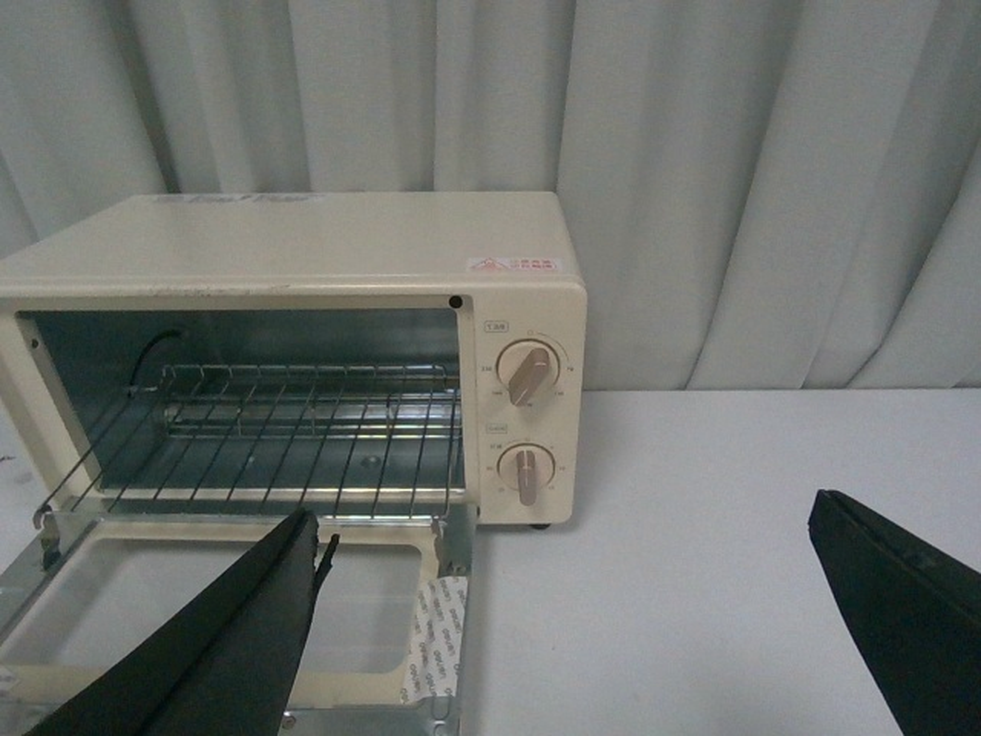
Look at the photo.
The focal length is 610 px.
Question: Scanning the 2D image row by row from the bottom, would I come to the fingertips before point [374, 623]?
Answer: no

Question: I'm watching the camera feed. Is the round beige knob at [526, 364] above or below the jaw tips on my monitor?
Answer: above

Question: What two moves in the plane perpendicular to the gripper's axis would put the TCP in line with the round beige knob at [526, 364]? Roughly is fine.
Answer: right: 0.01 meters and down: 0.10 meters

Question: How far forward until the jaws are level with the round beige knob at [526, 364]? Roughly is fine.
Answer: around 0.23 meters

